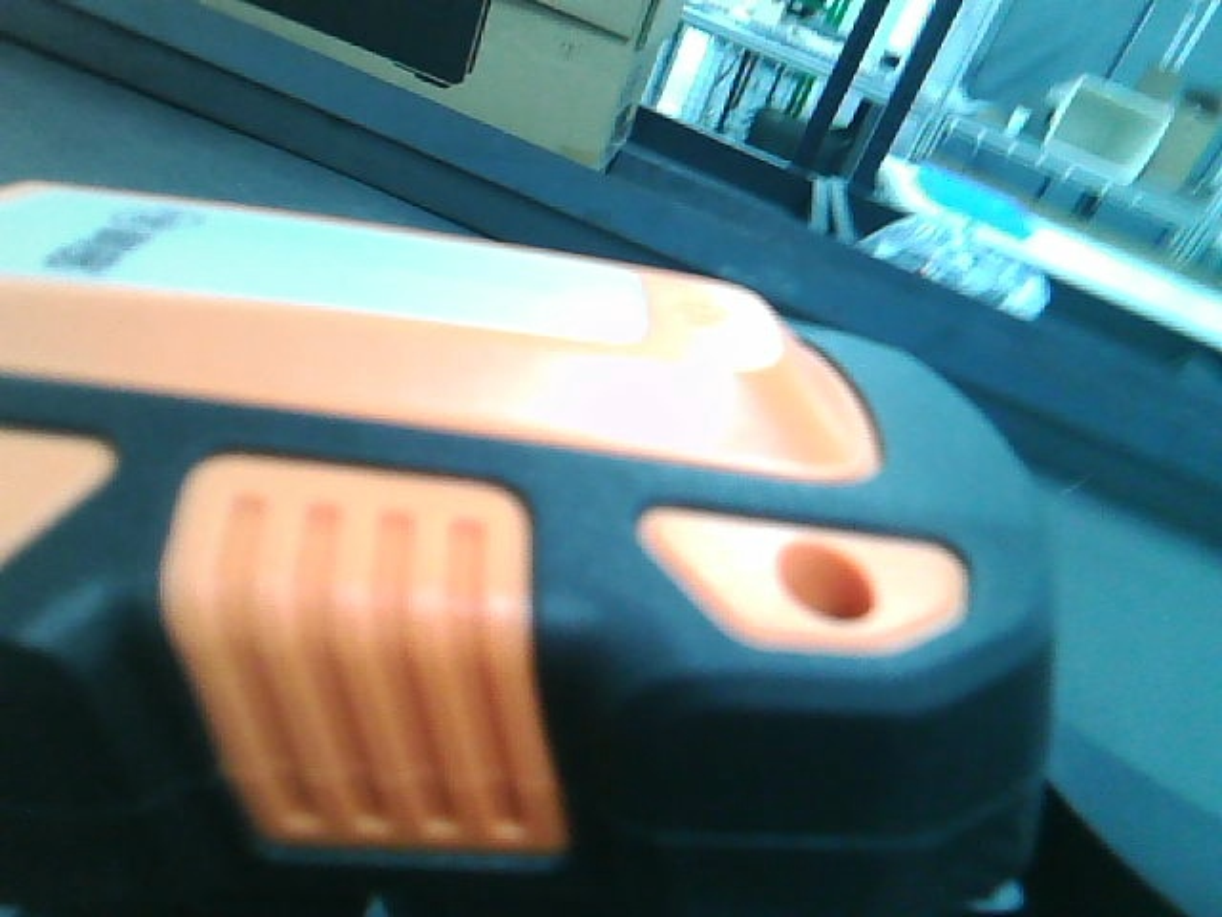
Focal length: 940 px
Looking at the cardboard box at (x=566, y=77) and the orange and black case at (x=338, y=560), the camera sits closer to the orange and black case.
